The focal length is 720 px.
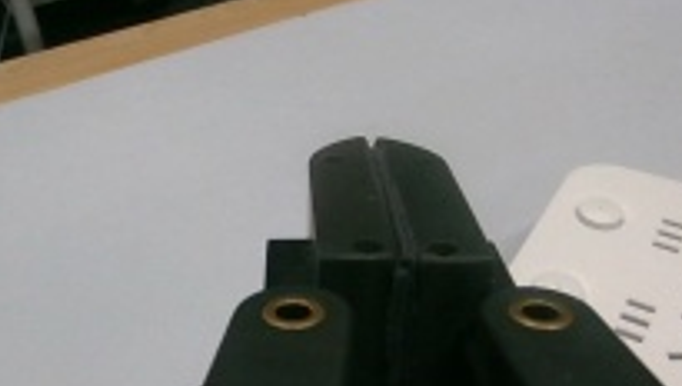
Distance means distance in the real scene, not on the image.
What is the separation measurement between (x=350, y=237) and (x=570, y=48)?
37.6 centimetres

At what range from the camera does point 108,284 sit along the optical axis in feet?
0.869

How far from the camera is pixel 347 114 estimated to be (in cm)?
36.7

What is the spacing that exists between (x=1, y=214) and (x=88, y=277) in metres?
0.066

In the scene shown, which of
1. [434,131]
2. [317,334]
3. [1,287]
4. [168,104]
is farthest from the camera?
[168,104]

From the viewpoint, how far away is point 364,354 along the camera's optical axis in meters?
0.084

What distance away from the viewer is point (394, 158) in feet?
0.349

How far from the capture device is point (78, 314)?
25.2 cm

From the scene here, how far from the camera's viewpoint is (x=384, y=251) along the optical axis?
0.083 metres

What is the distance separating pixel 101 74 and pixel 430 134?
0.199 meters

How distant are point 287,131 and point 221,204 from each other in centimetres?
6.6

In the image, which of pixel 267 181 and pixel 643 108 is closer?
pixel 267 181

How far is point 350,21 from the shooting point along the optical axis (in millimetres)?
471

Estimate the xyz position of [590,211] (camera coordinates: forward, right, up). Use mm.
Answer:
(239, 81, -6)

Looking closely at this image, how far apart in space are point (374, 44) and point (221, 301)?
233 millimetres

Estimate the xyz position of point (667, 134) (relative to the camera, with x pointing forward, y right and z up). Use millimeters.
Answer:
(343, 152, 27)

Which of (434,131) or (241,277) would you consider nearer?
(241,277)

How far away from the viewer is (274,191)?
1.024ft

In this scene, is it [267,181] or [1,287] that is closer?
[1,287]

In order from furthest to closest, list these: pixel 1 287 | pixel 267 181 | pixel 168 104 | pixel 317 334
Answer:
pixel 168 104, pixel 267 181, pixel 1 287, pixel 317 334

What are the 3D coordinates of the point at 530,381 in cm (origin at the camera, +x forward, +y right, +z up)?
(6.7, 1.8, -1.7)

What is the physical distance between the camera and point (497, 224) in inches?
11.33

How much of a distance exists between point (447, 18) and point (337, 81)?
111 millimetres
